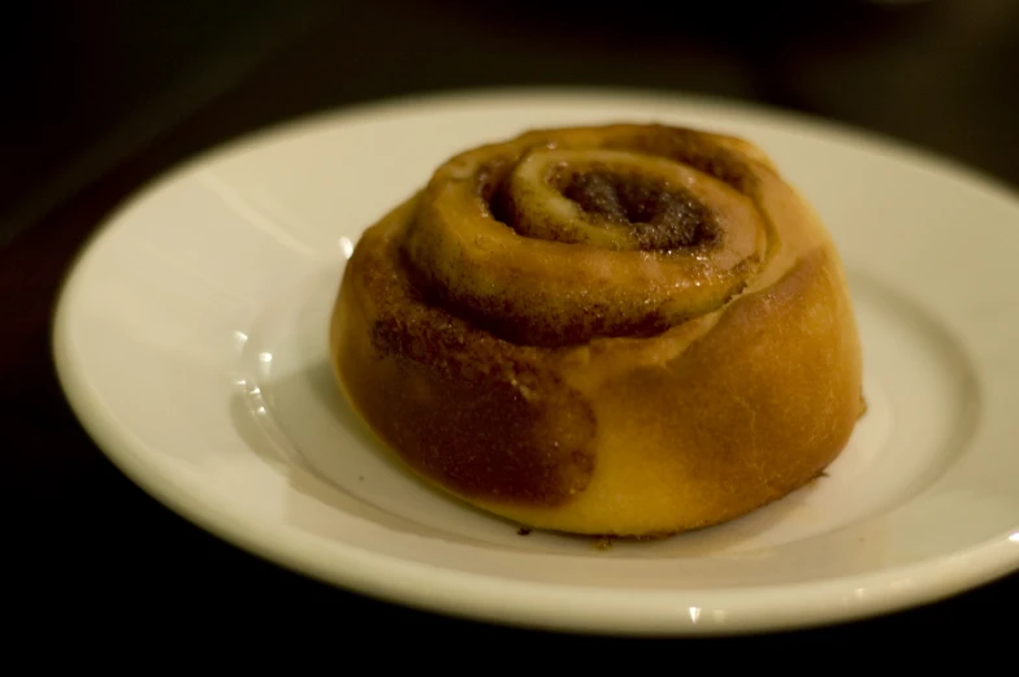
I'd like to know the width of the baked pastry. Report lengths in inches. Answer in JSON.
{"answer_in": 3.5}
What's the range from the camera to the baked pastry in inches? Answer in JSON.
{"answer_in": 9.8}
